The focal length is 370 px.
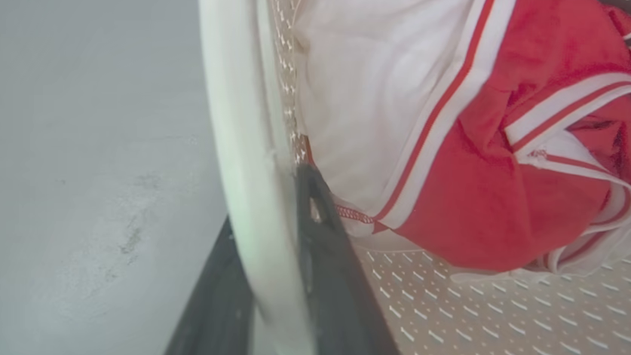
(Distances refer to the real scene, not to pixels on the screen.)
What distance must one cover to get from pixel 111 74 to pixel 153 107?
3.6 cm

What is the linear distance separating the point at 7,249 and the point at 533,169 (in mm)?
310

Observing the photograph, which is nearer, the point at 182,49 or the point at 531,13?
the point at 531,13

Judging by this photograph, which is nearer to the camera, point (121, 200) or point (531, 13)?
point (531, 13)

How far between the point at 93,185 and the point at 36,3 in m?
0.130

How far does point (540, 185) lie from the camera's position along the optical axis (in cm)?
19.1

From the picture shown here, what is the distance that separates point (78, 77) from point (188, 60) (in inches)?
2.96

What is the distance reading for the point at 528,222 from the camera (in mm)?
189

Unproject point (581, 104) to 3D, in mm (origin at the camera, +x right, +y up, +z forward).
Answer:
(127, 35, 178)

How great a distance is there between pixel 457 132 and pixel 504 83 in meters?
0.030

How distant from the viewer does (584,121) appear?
0.193 metres

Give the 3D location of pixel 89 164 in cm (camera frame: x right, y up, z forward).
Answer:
(-14.4, 0.8, 22.7)

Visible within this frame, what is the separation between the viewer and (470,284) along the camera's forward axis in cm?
21.1

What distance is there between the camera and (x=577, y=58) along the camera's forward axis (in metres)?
0.178

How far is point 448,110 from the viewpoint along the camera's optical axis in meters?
0.175

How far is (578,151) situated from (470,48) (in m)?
0.081

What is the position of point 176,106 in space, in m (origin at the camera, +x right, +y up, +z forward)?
(-0.090, 0.046, 0.233)

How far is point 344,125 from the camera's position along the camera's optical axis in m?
0.191

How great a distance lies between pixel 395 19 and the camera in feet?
0.581

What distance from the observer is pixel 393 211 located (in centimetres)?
19.8
